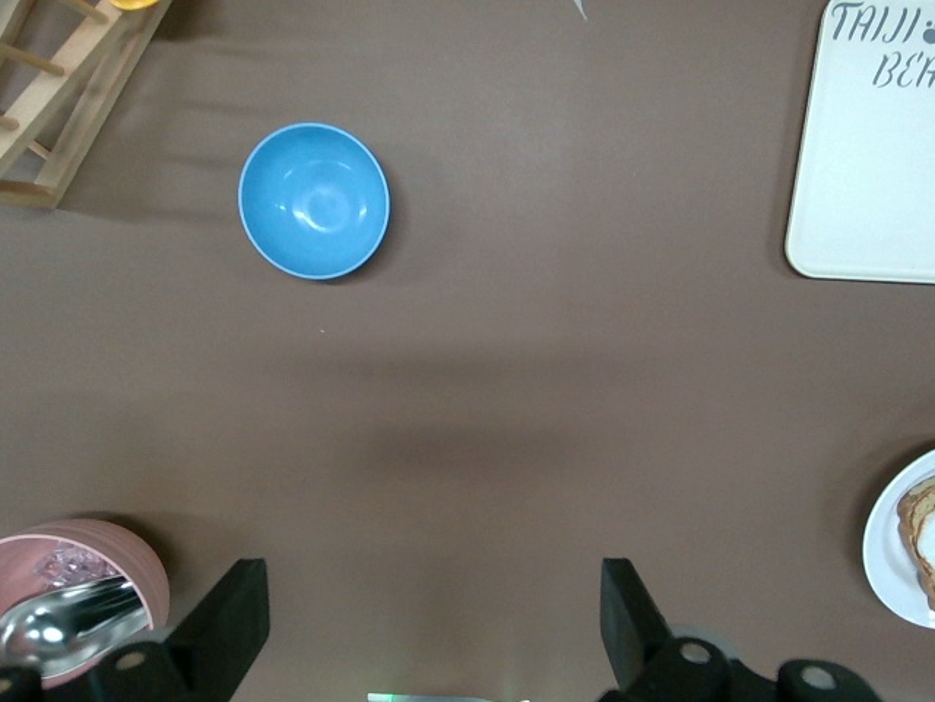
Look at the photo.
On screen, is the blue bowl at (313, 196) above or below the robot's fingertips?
Above.
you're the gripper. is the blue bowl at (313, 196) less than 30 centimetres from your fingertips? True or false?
False.
